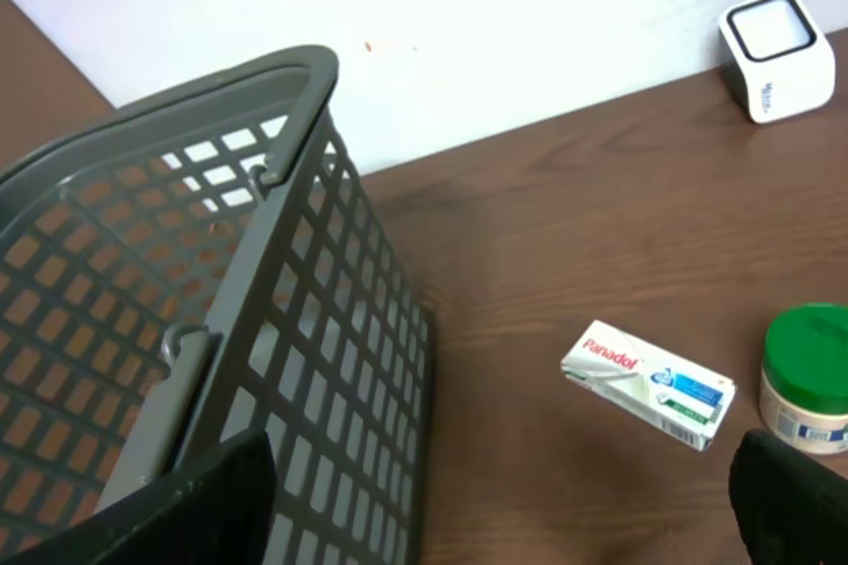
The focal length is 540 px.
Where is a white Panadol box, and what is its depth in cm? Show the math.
Location: (651, 381)
Endpoints: (575, 345), (722, 419)
Span in the image = sqrt((722 - 575)^2 + (419 - 345)^2) = 165 px
True span: about 12.1 cm
Depth = focal length * true span / span in the image = 540 * 12.1 / 165 = 39.6 cm
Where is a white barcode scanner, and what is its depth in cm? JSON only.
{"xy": [779, 71], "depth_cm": 53.6}
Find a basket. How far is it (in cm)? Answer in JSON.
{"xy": [129, 321], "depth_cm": 45.1}
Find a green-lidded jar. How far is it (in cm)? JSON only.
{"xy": [825, 357], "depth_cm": 30.8}
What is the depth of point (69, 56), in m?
0.631
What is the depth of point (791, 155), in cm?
53.6
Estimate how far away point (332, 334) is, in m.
0.309
